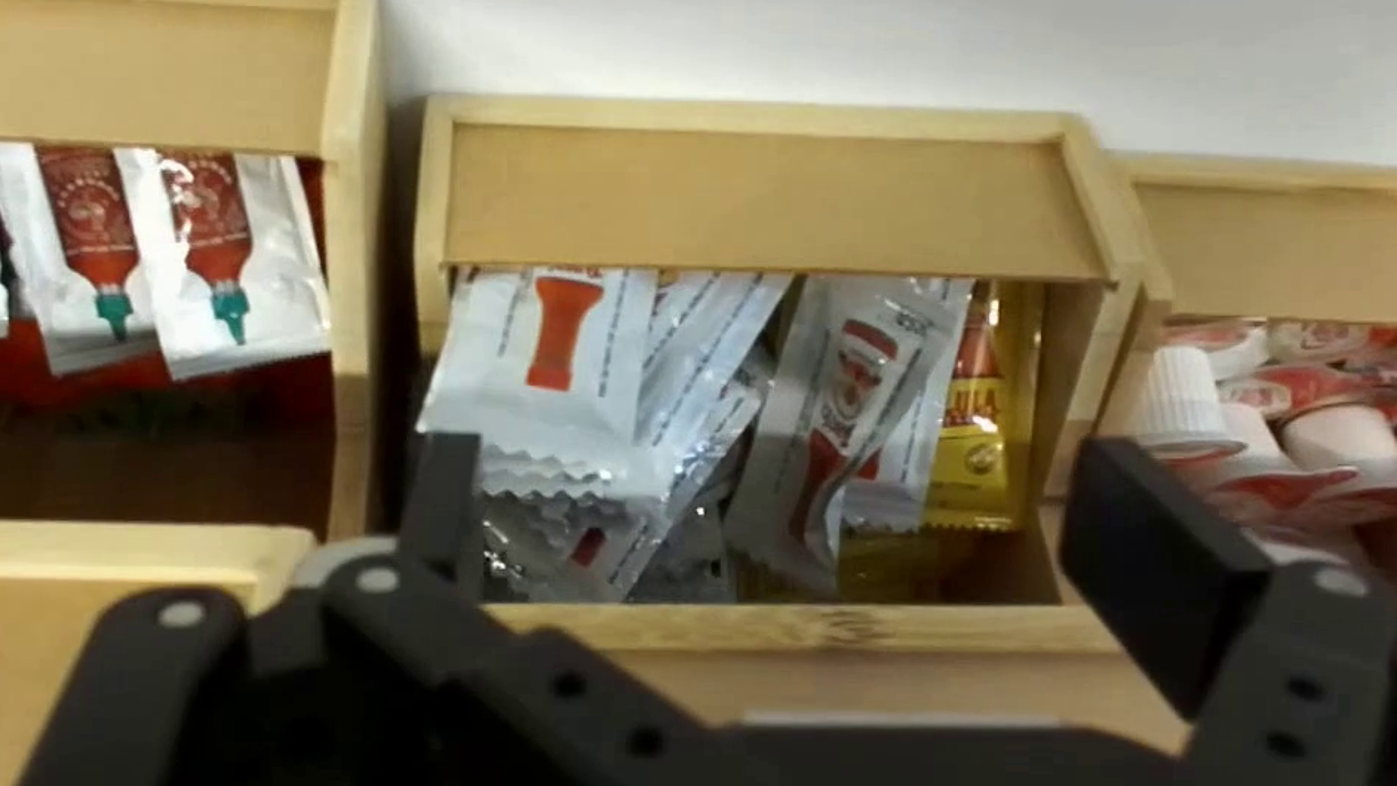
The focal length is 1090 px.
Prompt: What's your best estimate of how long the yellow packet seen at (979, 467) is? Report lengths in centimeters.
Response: Approx. 6.5 cm

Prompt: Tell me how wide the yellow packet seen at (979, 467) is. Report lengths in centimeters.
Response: Approx. 2.2 cm

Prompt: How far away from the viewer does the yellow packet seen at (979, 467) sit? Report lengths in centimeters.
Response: Approx. 27.9 cm

